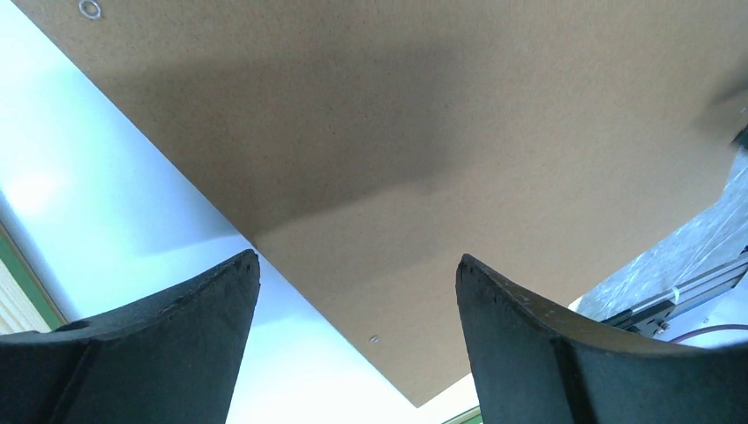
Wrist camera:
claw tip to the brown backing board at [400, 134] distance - 5.2 centimeters
